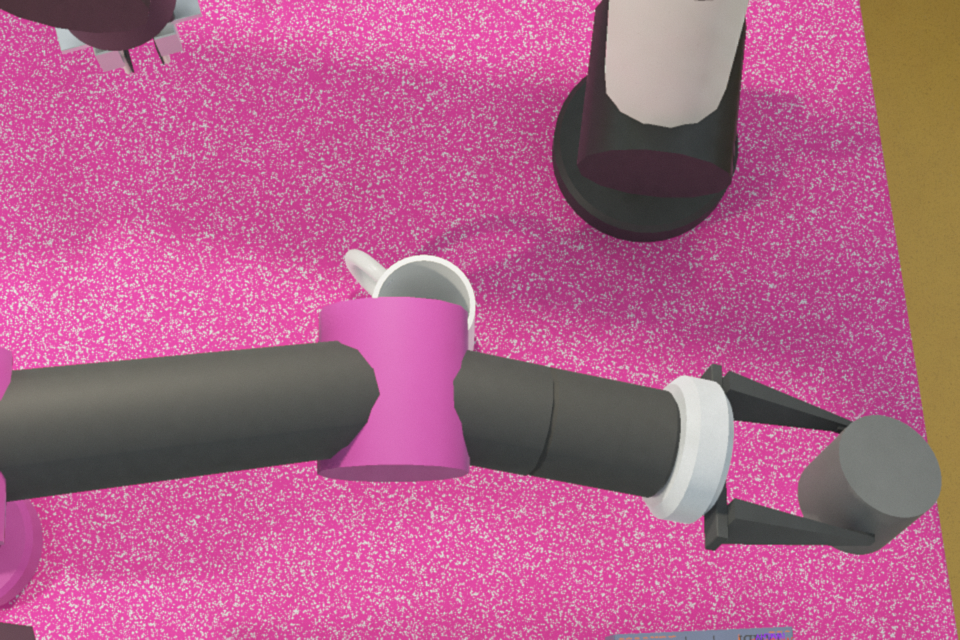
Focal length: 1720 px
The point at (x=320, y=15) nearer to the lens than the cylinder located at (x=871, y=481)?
No.

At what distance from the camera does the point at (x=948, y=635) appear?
Estimated at 115.3cm.

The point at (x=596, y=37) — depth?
I'd estimate 108.7cm.

